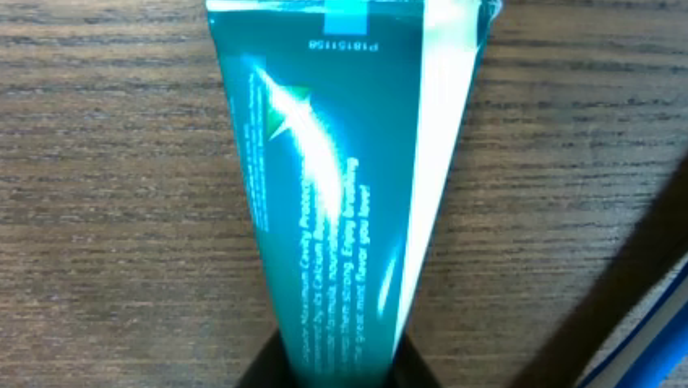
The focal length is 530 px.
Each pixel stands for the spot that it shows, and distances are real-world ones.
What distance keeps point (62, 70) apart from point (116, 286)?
3.9cm

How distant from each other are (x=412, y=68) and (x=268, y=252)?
3.1 cm

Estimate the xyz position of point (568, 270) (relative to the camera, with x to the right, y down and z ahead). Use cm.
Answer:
(3.8, 1.3, 9.0)

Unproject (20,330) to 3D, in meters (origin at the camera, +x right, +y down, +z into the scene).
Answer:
(-0.059, 0.025, 0.098)

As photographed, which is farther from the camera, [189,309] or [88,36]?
[189,309]

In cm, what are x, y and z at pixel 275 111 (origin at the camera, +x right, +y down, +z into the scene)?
(-0.8, -1.0, 6.4)

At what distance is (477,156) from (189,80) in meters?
0.04

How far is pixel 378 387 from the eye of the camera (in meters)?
0.08

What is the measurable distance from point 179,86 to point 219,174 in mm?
15

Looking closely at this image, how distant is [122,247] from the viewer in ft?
0.29

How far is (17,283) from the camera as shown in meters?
0.09

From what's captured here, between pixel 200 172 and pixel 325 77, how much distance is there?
0.03 m

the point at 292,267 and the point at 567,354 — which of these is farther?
the point at 567,354

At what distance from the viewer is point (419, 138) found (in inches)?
2.58

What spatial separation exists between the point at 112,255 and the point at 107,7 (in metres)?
0.04

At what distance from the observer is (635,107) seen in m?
0.07

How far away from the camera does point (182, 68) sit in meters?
0.07

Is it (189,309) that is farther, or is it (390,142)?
(189,309)

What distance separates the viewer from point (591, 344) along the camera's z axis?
98 millimetres

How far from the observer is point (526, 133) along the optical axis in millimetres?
77

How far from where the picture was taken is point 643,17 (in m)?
0.07
